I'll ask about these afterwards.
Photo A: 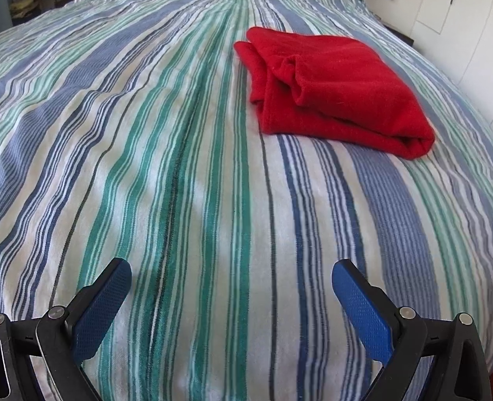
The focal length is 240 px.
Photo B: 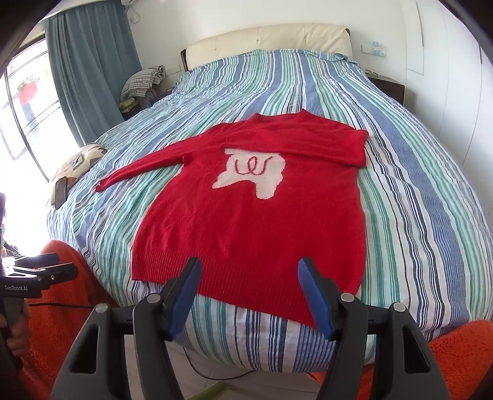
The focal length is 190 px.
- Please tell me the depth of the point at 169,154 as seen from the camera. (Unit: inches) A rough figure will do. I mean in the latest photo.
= 17
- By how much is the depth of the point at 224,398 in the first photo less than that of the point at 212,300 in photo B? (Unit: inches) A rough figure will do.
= 5
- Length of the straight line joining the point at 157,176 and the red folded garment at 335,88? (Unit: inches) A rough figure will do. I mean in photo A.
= 6
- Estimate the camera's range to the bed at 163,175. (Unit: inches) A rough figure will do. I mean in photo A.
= 6
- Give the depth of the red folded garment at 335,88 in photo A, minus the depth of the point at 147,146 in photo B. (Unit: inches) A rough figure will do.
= -14
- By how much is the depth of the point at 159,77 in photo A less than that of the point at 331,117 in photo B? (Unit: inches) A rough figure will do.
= 8
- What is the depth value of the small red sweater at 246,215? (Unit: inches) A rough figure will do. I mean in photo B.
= 10
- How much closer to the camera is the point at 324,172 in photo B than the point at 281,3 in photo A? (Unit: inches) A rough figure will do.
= 16
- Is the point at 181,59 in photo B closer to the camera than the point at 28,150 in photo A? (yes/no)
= no
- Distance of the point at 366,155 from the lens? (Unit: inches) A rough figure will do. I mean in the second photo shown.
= 12
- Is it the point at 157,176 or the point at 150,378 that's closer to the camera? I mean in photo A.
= point at 150,378
